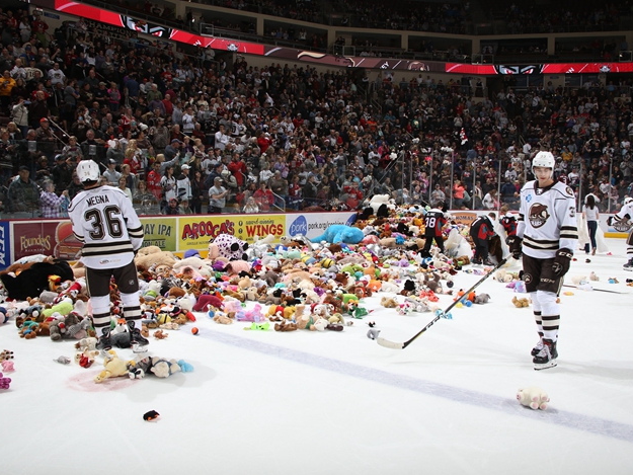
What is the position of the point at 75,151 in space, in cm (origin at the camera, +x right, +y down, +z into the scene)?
(-402, -144, 927)

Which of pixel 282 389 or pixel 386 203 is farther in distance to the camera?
pixel 386 203

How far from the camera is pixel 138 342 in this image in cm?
483

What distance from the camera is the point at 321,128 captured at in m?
21.0

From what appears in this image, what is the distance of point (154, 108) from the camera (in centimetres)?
1454

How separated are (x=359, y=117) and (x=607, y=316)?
17909 millimetres

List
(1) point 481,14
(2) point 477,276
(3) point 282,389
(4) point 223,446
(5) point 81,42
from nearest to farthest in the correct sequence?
(4) point 223,446 < (3) point 282,389 < (2) point 477,276 < (5) point 81,42 < (1) point 481,14

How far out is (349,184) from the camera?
1485cm

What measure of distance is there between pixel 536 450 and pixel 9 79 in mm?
12751

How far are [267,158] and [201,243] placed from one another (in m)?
2.61

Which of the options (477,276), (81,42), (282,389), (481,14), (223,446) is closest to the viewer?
(223,446)

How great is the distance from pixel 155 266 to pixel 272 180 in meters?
4.83

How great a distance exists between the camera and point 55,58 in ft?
45.2

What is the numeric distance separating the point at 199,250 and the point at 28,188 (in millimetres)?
3247

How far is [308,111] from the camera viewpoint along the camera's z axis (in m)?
21.4

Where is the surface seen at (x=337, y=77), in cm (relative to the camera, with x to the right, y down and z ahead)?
(102, -762, 2619)

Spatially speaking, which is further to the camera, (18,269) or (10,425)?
(18,269)

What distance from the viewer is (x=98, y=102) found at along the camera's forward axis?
1336cm

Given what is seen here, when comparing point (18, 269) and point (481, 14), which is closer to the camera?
point (18, 269)

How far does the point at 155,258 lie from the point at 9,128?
364 cm

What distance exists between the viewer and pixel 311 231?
13771 millimetres

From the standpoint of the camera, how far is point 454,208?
17.0 m

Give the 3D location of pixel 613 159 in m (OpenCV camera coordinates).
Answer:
(9.25, -2.43, 16.96)
